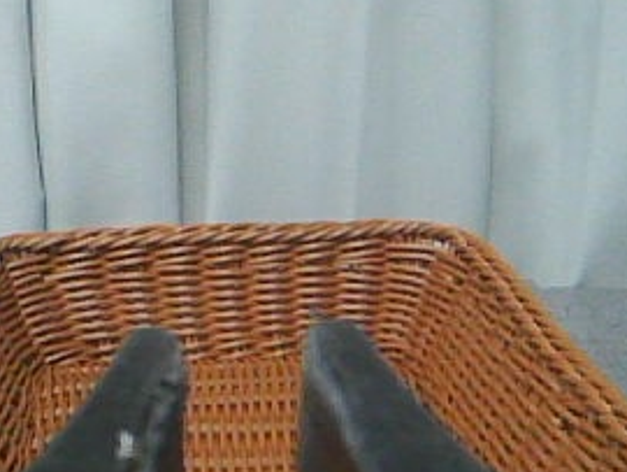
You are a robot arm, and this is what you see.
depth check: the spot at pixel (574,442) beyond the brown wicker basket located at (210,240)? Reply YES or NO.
NO
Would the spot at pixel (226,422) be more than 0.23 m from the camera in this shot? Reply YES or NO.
YES
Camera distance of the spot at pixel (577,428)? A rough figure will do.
~39 cm
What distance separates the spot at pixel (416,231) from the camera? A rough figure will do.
~56 cm
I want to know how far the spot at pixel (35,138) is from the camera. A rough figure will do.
~65 cm
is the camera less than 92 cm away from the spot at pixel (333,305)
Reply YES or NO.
YES
